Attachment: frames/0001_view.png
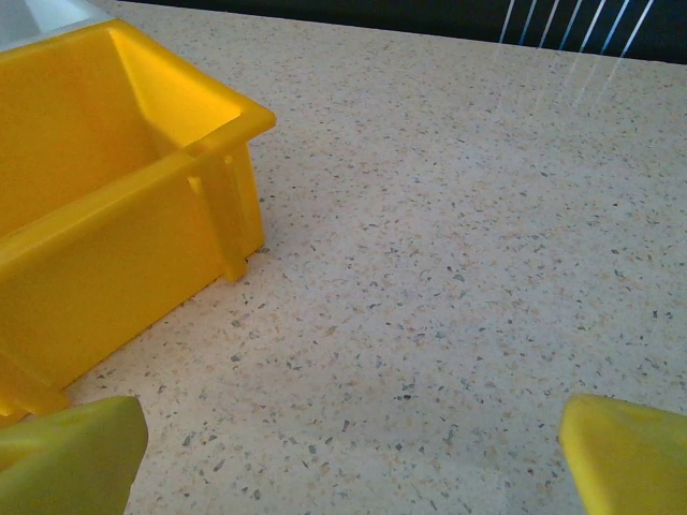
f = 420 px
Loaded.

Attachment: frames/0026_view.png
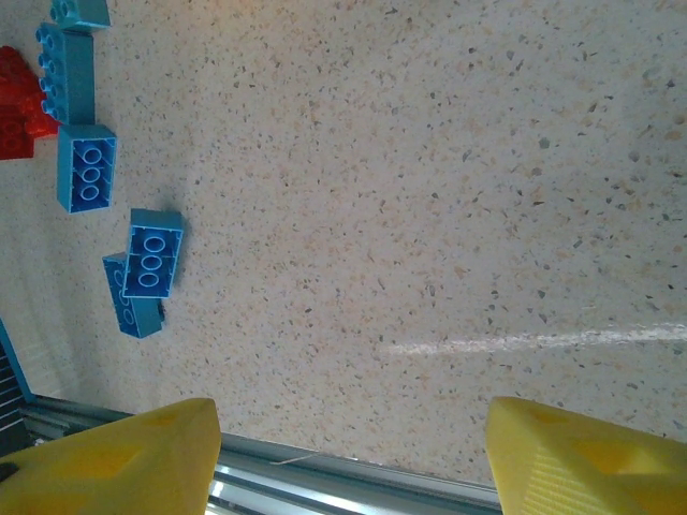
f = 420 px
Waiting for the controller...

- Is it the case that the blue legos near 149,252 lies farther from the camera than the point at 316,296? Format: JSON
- {"estimate": true}
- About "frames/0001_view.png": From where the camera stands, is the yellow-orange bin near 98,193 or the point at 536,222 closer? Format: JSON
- {"estimate": "yellow-orange bin near 98,193"}
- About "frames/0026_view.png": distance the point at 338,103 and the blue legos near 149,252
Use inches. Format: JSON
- {"estimate_in": 6.7}
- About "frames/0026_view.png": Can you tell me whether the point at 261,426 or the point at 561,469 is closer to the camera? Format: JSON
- {"estimate": "point at 561,469"}
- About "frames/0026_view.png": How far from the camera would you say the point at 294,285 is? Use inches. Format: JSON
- {"estimate_in": 9.6}
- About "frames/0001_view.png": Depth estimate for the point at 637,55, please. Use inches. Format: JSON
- {"estimate_in": 15.0}
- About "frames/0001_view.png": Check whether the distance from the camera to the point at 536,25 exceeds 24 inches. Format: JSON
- {"estimate": false}
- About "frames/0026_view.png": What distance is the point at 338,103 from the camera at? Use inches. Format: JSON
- {"estimate_in": 7.6}
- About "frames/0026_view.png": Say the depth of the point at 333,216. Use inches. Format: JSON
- {"estimate_in": 8.4}
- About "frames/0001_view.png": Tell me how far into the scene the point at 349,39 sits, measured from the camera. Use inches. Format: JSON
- {"estimate_in": 14.9}
